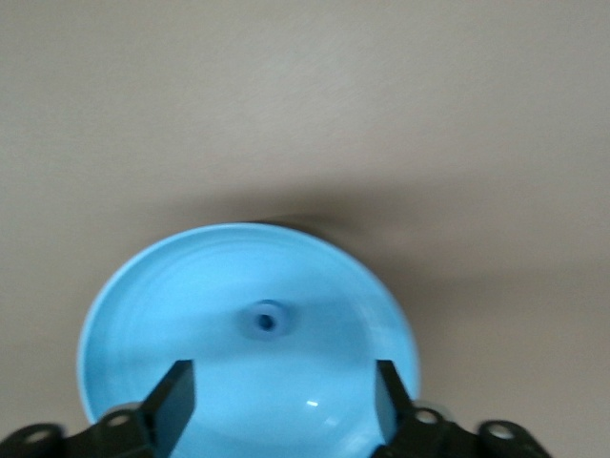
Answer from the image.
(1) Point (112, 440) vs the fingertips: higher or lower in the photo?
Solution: Lower.
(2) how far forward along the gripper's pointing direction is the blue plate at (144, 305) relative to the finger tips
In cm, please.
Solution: Around 5.6 centimetres.
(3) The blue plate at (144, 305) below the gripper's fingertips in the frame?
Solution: No.
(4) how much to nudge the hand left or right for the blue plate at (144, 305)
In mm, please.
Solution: Left by 87 millimetres.
